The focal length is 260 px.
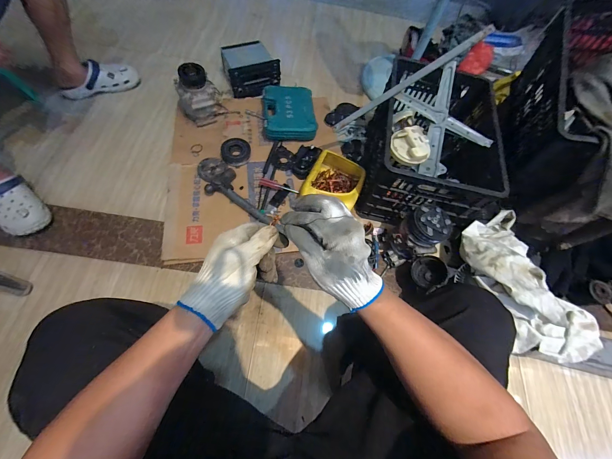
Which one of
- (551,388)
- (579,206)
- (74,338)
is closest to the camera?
(74,338)

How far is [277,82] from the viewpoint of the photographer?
1.121m

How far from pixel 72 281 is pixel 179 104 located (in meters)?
0.757

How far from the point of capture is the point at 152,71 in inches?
45.06

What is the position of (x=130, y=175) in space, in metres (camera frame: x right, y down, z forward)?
(-0.618, -0.192, 0.919)

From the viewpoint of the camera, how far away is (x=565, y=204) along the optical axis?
706mm

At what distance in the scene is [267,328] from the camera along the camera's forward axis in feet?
2.459

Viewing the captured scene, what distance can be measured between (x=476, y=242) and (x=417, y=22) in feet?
4.348

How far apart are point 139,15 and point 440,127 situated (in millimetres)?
1668

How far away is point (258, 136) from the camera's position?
1.031 m

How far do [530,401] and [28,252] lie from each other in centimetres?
154.0

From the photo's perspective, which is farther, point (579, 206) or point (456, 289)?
point (579, 206)

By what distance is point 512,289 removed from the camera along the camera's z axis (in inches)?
25.82

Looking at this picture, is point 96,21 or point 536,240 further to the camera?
point 96,21

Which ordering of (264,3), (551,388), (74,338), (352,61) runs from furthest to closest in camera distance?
(264,3), (352,61), (551,388), (74,338)

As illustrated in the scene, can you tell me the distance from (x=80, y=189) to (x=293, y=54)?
1121 millimetres

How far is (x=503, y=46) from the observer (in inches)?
48.16

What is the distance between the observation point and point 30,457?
0.226 m

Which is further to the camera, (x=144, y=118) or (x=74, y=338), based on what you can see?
(x=144, y=118)

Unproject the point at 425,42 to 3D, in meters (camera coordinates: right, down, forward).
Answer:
(0.487, -0.764, 1.066)

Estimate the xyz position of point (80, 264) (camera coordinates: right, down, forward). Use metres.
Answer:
(-0.665, 0.104, 0.768)

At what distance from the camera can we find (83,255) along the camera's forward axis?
0.781 metres

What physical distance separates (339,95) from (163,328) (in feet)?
3.971
